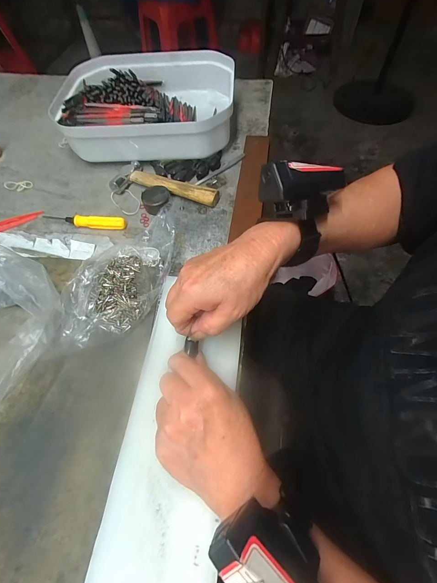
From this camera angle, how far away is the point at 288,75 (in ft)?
6.473

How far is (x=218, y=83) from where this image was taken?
52.4cm

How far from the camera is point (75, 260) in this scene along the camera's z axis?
369 mm

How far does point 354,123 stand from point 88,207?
1.841 metres

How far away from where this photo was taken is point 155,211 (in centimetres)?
40.6

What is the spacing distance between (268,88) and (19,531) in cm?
72.2

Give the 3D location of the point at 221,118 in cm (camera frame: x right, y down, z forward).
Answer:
(0.4, -24.0, 39.7)

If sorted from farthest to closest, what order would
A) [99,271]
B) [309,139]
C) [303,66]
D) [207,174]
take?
[303,66] > [309,139] > [207,174] > [99,271]

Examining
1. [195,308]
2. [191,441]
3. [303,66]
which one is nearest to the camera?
[191,441]

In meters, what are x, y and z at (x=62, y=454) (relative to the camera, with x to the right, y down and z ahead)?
(-0.139, 0.145, 0.260)

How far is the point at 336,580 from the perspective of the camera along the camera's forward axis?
177 mm

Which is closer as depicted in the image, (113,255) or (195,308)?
(195,308)

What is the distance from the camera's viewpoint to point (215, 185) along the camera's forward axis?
0.426m

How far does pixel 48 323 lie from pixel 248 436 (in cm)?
23.3

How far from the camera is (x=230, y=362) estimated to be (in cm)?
27.7

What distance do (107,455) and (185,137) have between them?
394 millimetres

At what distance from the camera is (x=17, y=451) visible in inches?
10.34

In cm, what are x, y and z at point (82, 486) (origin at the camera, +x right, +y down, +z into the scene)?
(-11.6, 16.6, 24.8)

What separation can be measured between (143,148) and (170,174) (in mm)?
52

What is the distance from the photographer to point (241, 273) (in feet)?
0.762

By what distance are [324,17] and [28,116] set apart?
2437mm

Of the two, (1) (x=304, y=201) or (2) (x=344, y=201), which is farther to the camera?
(2) (x=344, y=201)
